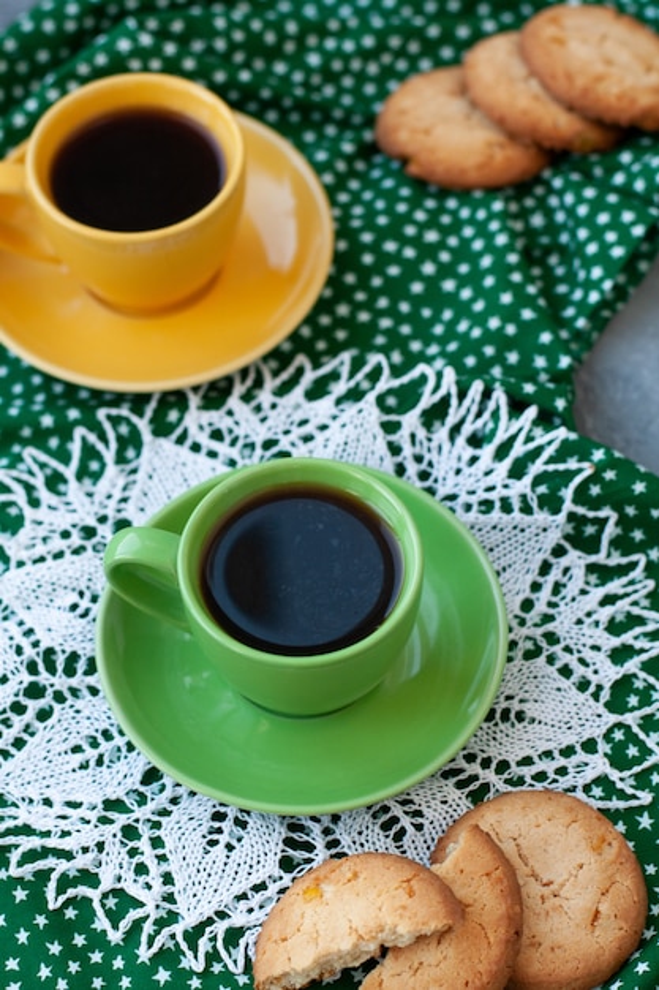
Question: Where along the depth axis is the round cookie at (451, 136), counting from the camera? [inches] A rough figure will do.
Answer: 27

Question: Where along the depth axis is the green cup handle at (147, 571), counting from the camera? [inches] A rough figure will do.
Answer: 22

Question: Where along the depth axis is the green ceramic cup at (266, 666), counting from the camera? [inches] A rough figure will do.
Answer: 21

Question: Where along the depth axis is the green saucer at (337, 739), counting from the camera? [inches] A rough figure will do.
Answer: 22

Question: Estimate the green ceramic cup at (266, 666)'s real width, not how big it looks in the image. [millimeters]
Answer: 69

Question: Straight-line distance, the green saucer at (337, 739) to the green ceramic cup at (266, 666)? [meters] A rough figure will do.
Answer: 0.05

